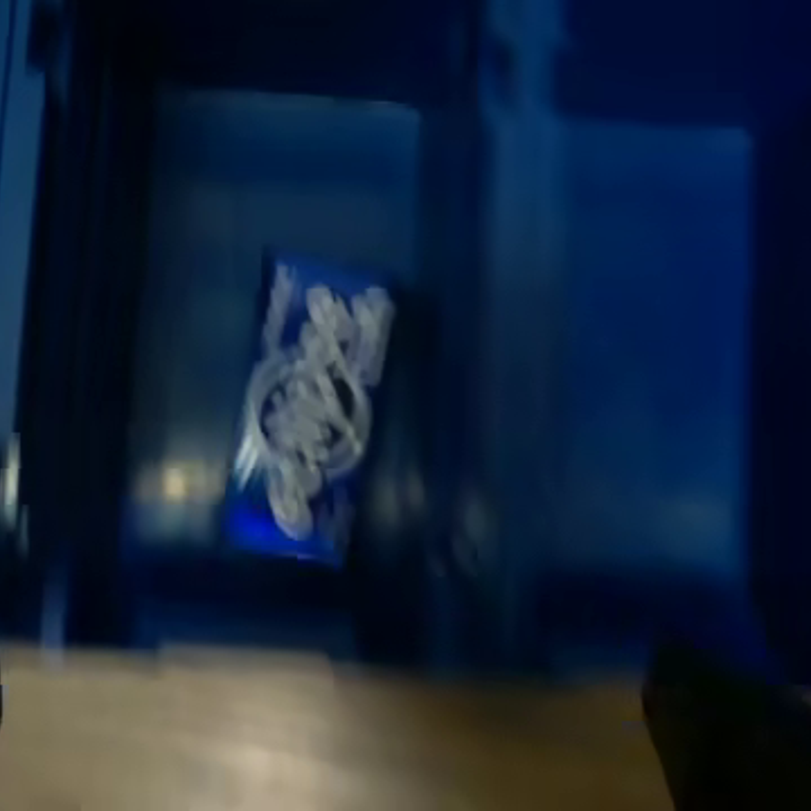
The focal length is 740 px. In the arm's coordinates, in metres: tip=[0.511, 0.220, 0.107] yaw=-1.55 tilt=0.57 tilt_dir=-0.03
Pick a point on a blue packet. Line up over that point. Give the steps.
Blue packet: at (314, 406)
Where the gripper would land: (320, 553)
Error right in the image ≈ -0.003 m
Error up in the image ≈ 0.039 m
Image right, in the arm's axes = (cos(yaw), sin(yaw)) = (cos(-1.55), sin(-1.55)) = (0.021, -1.000)
Image up, in the arm's axes = (-sin(yaw), cos(yaw)) = (1.000, 0.021)
Move = error right · image right + error up · image up = -0.003 · (0.021, -1.000) + 0.039 · (1.000, 0.021) = (0.039, 0.004) m
Goal = tip + move = (0.511, 0.220) + (0.039, 0.004) = (0.550, 0.224) m
Distance to move = √(0.039² + 0.004²) = 0.039 m
Lined up before moving (within 0.02 m)? 0.039 ≥ 0.02, so no
